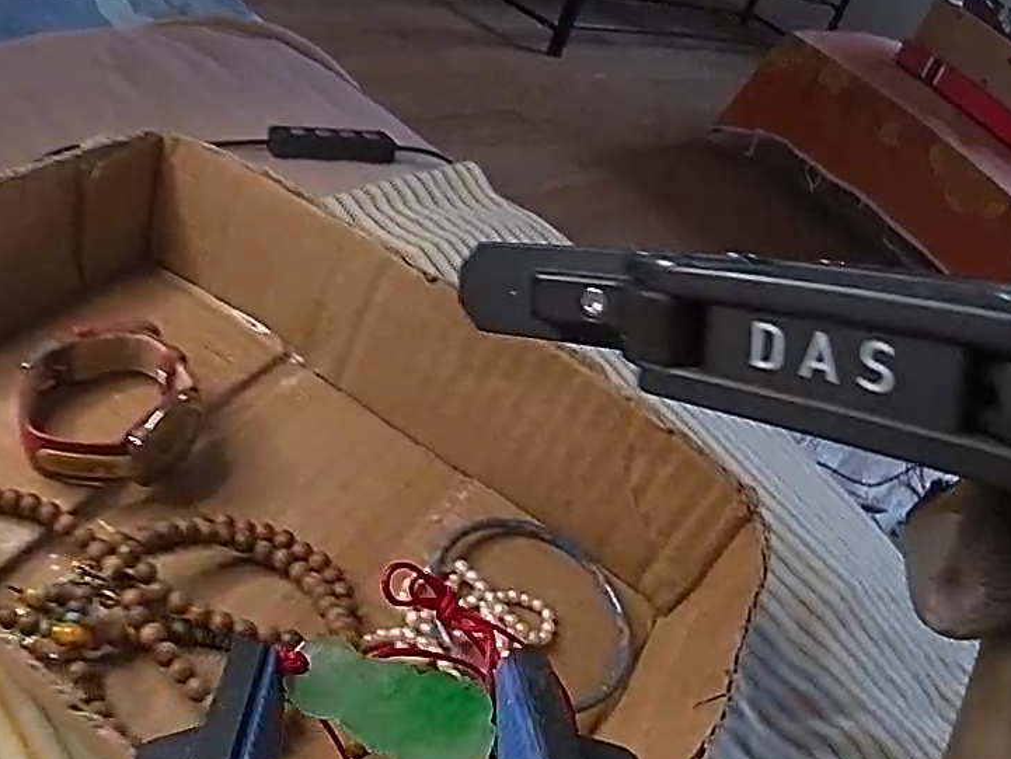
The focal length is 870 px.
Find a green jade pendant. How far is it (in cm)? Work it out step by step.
Pixel: (429, 720)
Edge pixels: (375, 754), (410, 661)
Size in pixels = √((410 − 375)² + (754 − 661)²) = 99 px
Physical size ≈ 1.5 cm
Distance from the camera = focal length × physical size / size in pixels = 870 × 1.5 / 99 = 13.2 cm
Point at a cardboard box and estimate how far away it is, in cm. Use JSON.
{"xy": [366, 422], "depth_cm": 30.8}
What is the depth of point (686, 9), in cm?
235.3
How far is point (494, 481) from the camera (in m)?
0.298
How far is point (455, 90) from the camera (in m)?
1.379
